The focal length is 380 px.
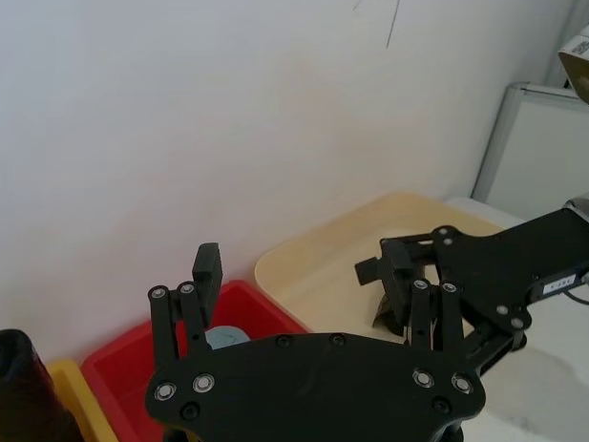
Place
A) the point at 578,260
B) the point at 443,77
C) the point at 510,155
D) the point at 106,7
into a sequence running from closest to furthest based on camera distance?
1. the point at 578,260
2. the point at 106,7
3. the point at 443,77
4. the point at 510,155

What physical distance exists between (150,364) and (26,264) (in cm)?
17.0

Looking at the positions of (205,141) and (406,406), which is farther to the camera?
(205,141)

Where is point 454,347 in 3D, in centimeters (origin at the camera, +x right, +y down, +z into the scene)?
(5.6, 4.4, 13.2)

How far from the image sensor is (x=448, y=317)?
0.14 metres

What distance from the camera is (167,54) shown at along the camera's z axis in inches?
11.48

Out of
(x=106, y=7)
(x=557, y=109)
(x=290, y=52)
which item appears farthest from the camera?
(x=557, y=109)

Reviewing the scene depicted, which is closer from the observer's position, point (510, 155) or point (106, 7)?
point (106, 7)

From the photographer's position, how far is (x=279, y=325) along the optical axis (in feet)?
1.31

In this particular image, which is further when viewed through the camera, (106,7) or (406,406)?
(106,7)

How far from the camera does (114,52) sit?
0.26 metres

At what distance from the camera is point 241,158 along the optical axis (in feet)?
1.29

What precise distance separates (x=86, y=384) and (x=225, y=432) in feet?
0.93

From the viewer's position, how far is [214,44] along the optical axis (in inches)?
12.53

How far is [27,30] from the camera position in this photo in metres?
0.22

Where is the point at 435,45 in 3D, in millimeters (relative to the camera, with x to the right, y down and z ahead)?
(214, -267, 568)

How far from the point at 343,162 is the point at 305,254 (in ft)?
0.47

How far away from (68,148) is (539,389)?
0.55 metres

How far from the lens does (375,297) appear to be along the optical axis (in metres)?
0.57

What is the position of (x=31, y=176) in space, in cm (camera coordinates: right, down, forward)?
(-18.0, -3.1, 25.2)

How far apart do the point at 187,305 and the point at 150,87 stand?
0.694 ft

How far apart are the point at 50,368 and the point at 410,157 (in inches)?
23.40

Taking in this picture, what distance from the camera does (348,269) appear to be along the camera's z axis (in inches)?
24.29
